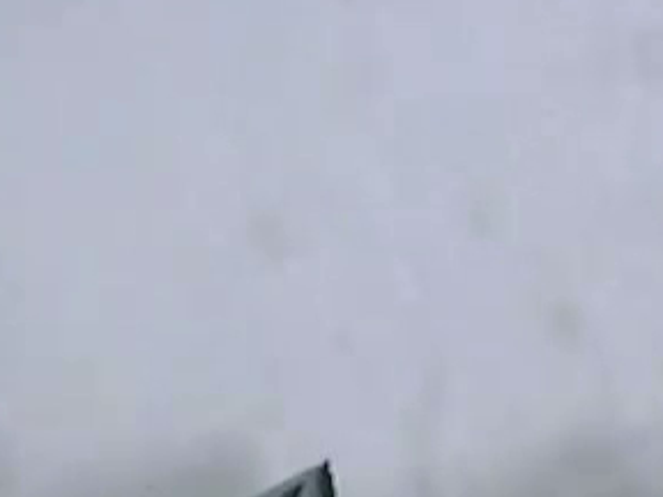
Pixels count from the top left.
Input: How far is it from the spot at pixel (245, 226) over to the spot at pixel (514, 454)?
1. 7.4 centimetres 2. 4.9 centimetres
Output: 2. 4.9 centimetres
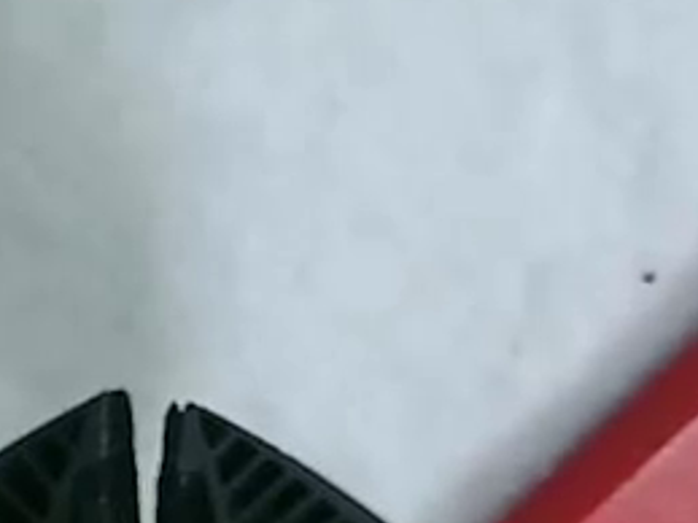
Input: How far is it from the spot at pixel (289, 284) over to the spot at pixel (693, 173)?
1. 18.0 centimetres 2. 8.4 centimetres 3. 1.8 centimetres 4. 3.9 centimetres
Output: 4. 3.9 centimetres
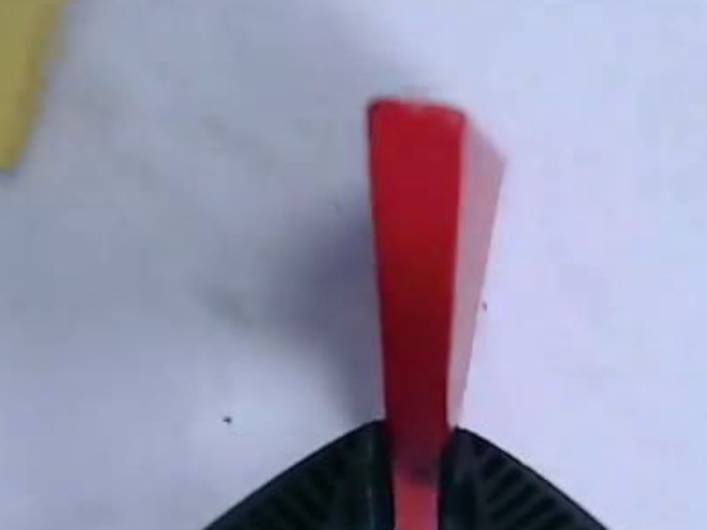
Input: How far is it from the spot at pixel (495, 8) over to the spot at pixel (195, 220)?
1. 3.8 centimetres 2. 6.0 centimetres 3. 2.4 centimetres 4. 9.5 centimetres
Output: 2. 6.0 centimetres
